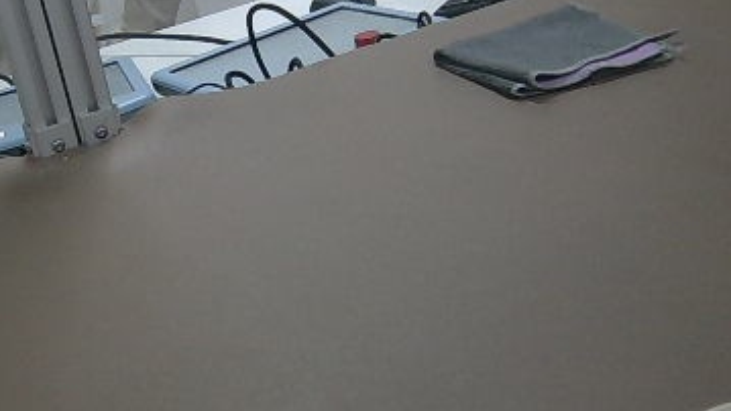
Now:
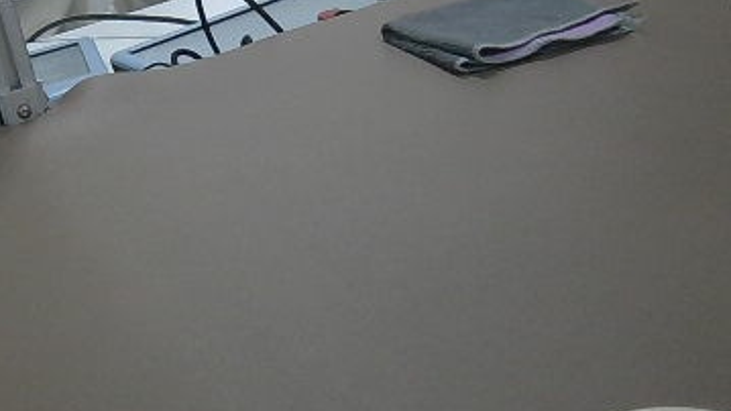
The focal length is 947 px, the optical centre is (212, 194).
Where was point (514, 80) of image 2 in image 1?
[566, 105]
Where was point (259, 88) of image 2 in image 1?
[323, 110]
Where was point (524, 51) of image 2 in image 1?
[575, 78]
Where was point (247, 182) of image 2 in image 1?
[331, 200]
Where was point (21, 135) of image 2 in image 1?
[100, 155]
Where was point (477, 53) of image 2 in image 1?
[533, 79]
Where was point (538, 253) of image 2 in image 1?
[619, 265]
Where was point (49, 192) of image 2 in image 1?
[140, 209]
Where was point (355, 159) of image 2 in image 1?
[430, 179]
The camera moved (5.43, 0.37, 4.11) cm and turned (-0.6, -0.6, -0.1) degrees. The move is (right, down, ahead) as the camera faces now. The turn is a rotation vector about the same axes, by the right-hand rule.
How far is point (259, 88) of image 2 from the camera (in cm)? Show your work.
In image 1: (323, 110)
Lens distortion: small
Without the rotation = (323, 110) rotated by (0.6, 0.6, 0.1) degrees = (333, 100)
Disparity in x = 333 − 259 = 74 px
Pixels from centre = 333 − 212 = 121 px
Depth = (focal length × move right − pixels from centre × move ahead) ÷ disparity = (947 × 5.43 − 121 × 4.11) ÷ 74 = (5142.21 − 497.31) ÷ 74 = 4644.9 ÷ 74 = 62.8 cm
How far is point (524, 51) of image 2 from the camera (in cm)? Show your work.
In image 1: (575, 78)
Lens distortion: small
Without the rotation = (575, 78) rotated by (0.6, 0.6, 0.1) degrees = (587, 68)
Disparity in x = 587 − 524 = 63 px
Pixels from centre = 587 − 212 = 375 px
Depth = (focal length × move right − pixels from centre × move ahead) ÷ disparity = (947 × 5.43 − 375 × 4.11) ÷ 63 = (5142.21 − 1541.25) ÷ 63 = 3600.96 ÷ 63 = 57.2 cm
